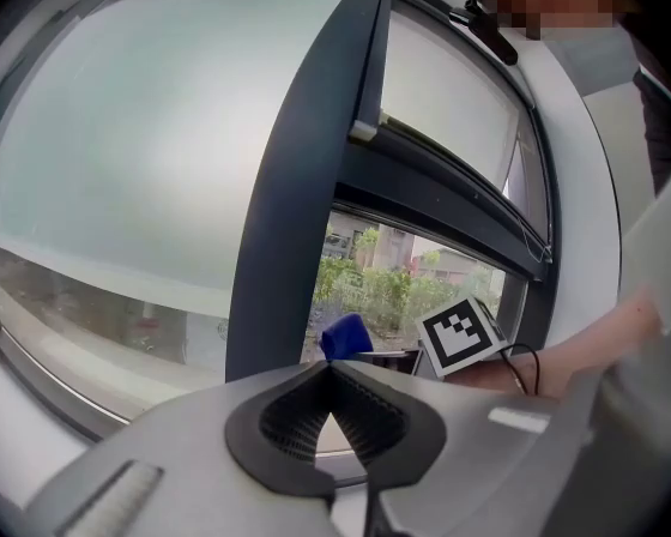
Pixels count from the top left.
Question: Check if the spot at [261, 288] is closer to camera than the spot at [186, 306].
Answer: Yes.

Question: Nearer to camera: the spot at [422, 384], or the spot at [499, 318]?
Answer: spot at [422, 384]

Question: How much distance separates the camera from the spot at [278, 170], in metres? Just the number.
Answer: 0.154

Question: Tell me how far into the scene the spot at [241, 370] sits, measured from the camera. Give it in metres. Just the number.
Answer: 0.154

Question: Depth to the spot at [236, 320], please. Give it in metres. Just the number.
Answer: 0.151

